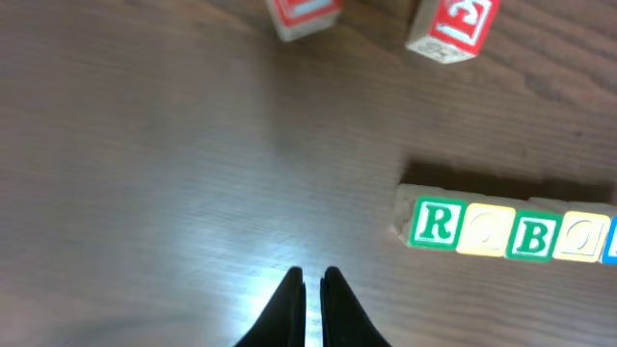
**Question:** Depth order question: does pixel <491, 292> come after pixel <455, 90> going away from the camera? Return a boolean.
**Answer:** true

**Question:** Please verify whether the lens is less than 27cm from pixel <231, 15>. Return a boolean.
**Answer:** true

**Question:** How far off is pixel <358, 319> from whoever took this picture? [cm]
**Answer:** 6.3cm

